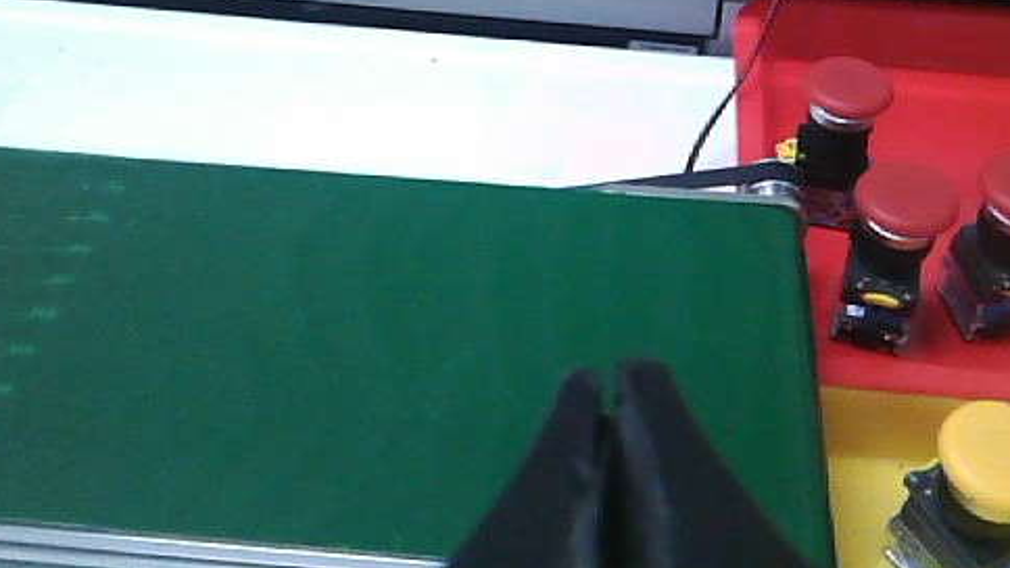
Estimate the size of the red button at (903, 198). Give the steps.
Real size: about 3.7 cm
Edges: (857, 183), (956, 216)
Size in pixels = sqrt((956 - 857)^2 + (216 - 183)^2) = 104 px
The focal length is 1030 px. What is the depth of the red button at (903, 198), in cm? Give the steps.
Distance = focal length * real size / size in pixels = 1030 * 3.7 / 104 = 36.6 cm
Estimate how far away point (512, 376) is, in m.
0.329
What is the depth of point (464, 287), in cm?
35.4
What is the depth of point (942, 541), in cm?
32.8
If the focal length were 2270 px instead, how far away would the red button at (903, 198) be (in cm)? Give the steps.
Distance = focal length * real size / size in pixels = 2270 * 3.7 / 104 = 80.8 cm
